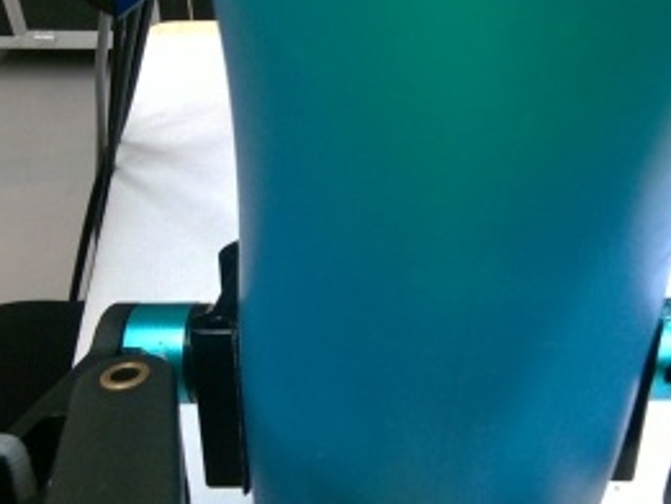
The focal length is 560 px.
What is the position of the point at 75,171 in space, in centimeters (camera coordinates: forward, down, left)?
(138.1, -20.1, 64.3)

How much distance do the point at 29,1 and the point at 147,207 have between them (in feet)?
5.35

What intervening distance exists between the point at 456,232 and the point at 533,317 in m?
0.01

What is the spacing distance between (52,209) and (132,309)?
1.32 meters

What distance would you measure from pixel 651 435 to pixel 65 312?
0.32m

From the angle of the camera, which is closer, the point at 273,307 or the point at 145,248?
the point at 273,307

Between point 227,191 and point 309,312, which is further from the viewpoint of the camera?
point 227,191

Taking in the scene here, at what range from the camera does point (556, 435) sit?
2.58 inches

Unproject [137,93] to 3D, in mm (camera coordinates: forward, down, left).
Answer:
(383, -109, 136)

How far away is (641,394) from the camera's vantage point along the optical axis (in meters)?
0.08

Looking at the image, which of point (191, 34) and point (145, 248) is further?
point (191, 34)

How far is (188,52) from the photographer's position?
44.2 cm

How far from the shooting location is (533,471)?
0.07 meters

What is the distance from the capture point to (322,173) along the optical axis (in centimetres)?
5.2

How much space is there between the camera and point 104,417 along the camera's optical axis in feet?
0.21

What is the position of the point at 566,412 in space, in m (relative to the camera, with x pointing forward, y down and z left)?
(0.064, 0.018, -0.027)

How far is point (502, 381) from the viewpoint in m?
0.06

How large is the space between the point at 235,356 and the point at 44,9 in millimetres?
1843

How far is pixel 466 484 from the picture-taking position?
0.216ft

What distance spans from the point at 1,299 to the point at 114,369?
1156mm

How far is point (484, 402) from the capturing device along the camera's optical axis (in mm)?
61

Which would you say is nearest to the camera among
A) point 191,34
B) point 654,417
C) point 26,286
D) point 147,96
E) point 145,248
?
point 654,417

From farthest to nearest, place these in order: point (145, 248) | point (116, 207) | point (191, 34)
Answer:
1. point (191, 34)
2. point (116, 207)
3. point (145, 248)
